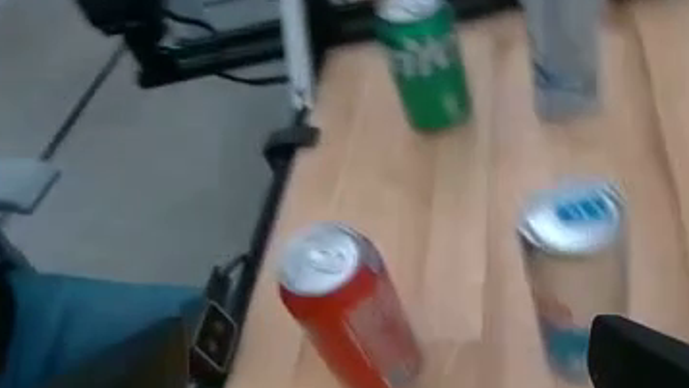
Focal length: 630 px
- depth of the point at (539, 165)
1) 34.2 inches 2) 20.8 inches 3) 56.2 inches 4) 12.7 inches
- 2
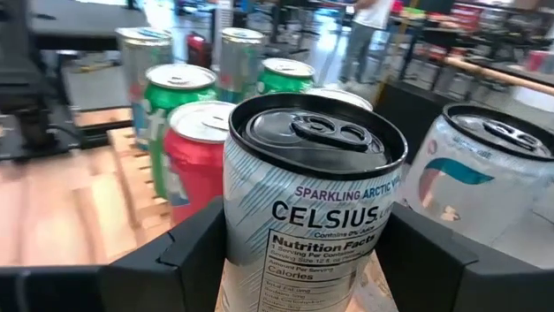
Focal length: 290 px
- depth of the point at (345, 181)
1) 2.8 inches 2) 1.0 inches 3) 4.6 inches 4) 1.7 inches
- 1
